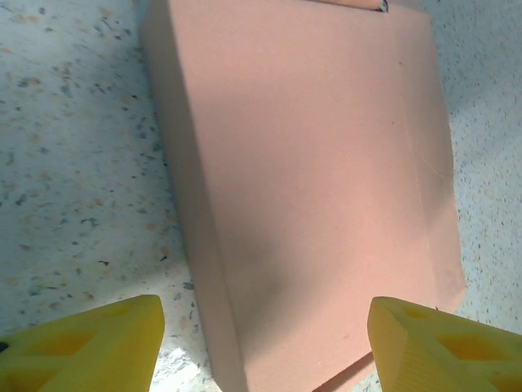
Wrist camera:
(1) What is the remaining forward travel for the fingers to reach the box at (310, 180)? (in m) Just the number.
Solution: 0.038
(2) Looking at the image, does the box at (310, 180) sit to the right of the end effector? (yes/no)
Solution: yes
